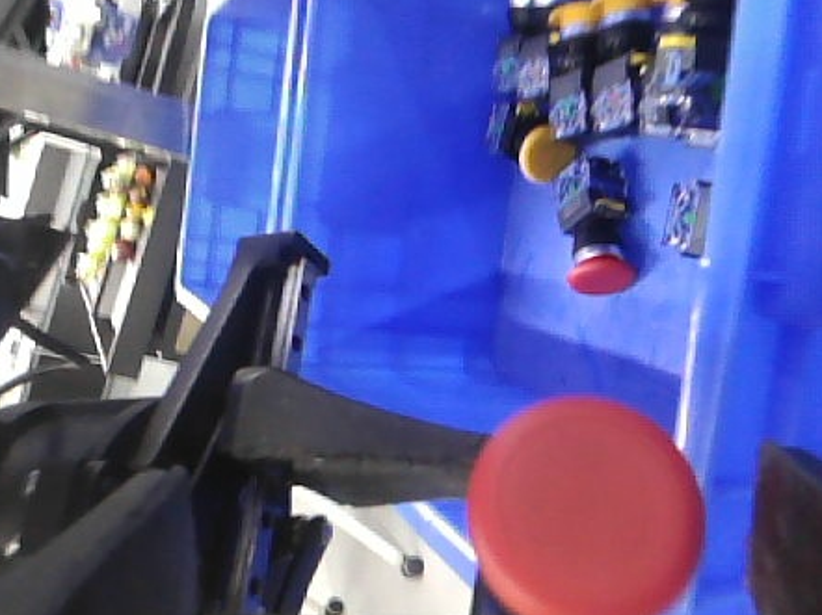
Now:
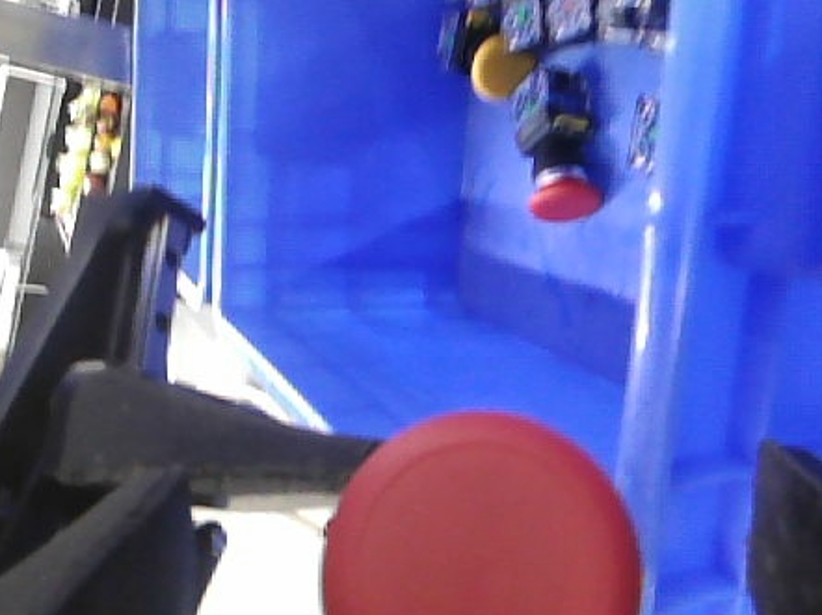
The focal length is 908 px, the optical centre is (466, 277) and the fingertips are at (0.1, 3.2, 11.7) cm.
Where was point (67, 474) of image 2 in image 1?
[240, 450]
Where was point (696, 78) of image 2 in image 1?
[743, 159]
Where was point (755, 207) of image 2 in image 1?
[788, 268]
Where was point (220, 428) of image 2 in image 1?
[360, 420]
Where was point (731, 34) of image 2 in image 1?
[772, 125]
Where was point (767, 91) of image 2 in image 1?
[798, 177]
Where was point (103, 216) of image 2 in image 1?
[255, 251]
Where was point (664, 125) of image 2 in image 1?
[716, 196]
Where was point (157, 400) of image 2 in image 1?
[310, 397]
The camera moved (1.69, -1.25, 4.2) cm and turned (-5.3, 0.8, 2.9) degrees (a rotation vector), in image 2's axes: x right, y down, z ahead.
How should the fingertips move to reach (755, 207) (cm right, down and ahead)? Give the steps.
Match in image 1: (788, 268)
Lens distortion: small
Without the rotation = (788, 268) rotated by (5.3, -0.8, -2.9) degrees = (773, 168)
Parallax in y = 168 − 207 = -39 px
Pixels from centre = 168 − 277 = -109 px
Depth = (focal length × move down − pixels from centre × move ahead) / parallax = (908 × (-1.25) − (-109) × 4.2) / (-39) = (-1135 − (-457.8)) / (-39) = -677.2 / (-39) = 17.4 cm
Right of the camera = (x − centre x) × depth / focal length = (755 − 466) × 17.4 / 908 = 5.5 cm
Down from the camera = (y − centre y) × depth / focal length = (207 − 277) × 17.4 / 908 = -1.3 cm
Offset = (right, down, depth) − fingertips = (5.5, -1.3, 17.4) − (0.1, 3.2, 11.7) = (5.4, -4.5, 5.7) cm
Between the fingers? no
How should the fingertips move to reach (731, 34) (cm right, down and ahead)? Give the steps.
Match in image 1: (772, 125)
Lens distortion: small, but the point shifts too little to triangulate reliably
Depth ≈ 16.4 cm
Right of the camera = (x − centre x) × depth / focal length = (731 − 466) × 16.4 / 908 = 4.8 cm
Down from the camera = (y − centre y) × depth / focal length = (34 − 277) × 16.4 / 908 = -4.4 cm
Offset = (right, down, depth) − fingertips = (4.8, -4.4, 16.4) − (0.1, 3.2, 11.7) = (4.7, -7.6, 4.7) cm
Between the fingers? no
